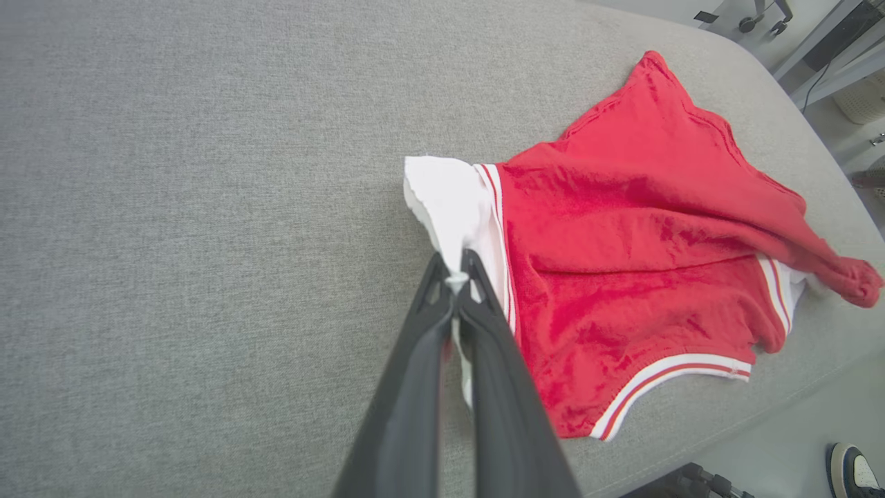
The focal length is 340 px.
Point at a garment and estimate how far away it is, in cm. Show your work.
Location: (653, 260)
Edge pixels: (575, 122), (724, 376)
Size in the image = √((724 - 575)² + (376 - 122)²) = 294 px
Real size ≈ 22.6 cm
Distance from the camera = focal length · real size / size in the image = 340 · 22.6 / 294 = 26.1 cm
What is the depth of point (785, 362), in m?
0.273
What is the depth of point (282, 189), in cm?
19.8
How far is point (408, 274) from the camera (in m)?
0.201
